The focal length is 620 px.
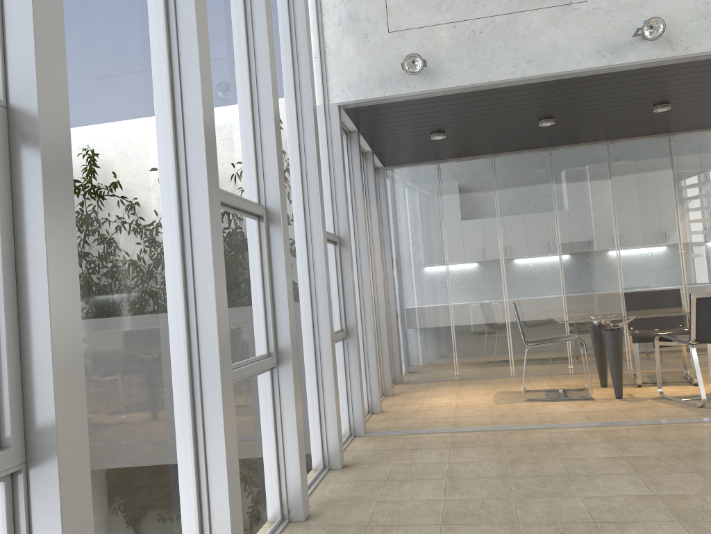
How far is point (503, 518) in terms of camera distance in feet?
9.66

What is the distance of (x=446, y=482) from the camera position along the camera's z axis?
11.7ft

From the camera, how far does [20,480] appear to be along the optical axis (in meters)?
1.36

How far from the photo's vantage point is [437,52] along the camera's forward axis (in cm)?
491

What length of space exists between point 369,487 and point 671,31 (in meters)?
3.92

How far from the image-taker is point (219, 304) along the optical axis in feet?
7.56

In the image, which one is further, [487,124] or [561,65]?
[487,124]

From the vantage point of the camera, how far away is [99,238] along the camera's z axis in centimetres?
178

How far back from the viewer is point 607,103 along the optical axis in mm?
5671

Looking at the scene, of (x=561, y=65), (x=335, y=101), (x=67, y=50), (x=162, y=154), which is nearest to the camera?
(x=67, y=50)

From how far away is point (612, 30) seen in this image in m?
4.67

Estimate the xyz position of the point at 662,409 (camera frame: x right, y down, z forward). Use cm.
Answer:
(248, 116, 499)

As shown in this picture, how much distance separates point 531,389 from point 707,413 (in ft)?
6.36

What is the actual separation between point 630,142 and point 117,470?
7.02 meters

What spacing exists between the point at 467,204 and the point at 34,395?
21.7ft

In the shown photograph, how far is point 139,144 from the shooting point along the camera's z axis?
80.7 inches

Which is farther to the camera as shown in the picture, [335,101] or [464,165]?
[464,165]

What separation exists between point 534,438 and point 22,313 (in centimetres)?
381

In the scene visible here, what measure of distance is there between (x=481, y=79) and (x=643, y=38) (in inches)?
47.8

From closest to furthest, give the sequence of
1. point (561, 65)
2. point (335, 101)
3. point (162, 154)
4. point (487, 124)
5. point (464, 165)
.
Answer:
1. point (162, 154)
2. point (561, 65)
3. point (335, 101)
4. point (487, 124)
5. point (464, 165)

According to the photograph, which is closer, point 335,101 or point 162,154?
point 162,154

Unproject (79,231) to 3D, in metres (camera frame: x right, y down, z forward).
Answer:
(-0.76, -0.10, 1.69)

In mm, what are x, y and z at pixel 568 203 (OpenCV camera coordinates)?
(2528, -755, 7316)
